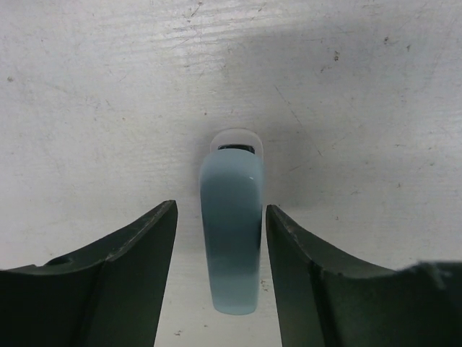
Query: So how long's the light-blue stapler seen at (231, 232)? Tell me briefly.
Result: Lengthwise, the light-blue stapler seen at (231, 232) comes in at around 10.6 cm.
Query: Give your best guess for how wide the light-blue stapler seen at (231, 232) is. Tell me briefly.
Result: In reality, the light-blue stapler seen at (231, 232) is 2.7 cm wide.
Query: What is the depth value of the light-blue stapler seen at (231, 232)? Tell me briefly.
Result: In this image, the depth of the light-blue stapler seen at (231, 232) is roughly 13.1 cm.
